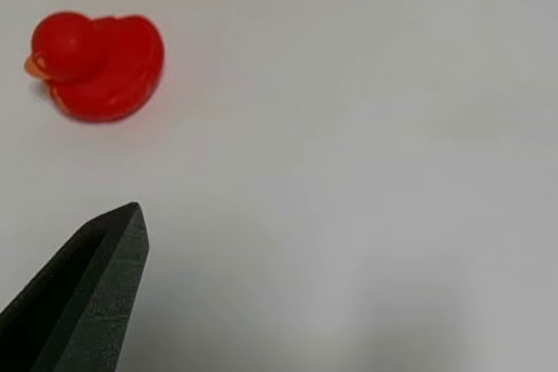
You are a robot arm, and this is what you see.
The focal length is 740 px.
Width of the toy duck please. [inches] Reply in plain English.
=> The toy duck is roughly 2.0 in across.
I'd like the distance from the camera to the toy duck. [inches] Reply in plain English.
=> The z-distance from the camera to the toy duck is 11.1 in.
